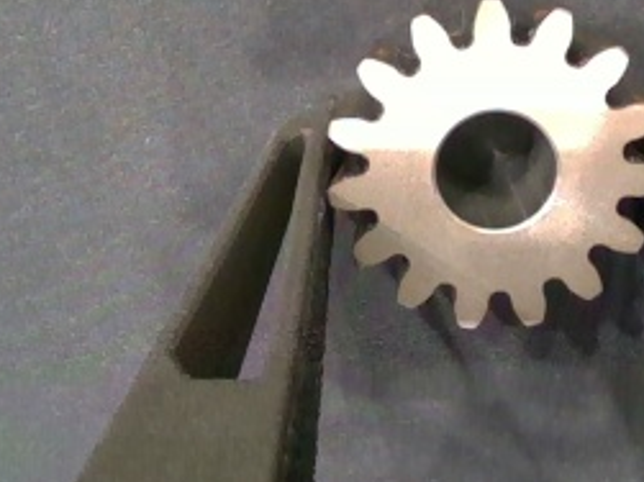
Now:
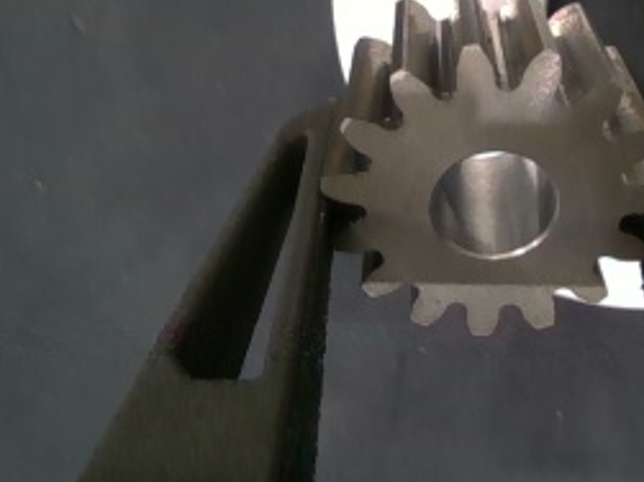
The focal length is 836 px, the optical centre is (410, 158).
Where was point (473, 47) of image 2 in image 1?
moved
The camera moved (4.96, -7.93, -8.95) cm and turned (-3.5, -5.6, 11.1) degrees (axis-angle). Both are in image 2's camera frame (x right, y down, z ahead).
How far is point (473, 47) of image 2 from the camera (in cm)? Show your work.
In image 1: it moved, so can't triangulate
Estimated depth ≈ 9.5 cm
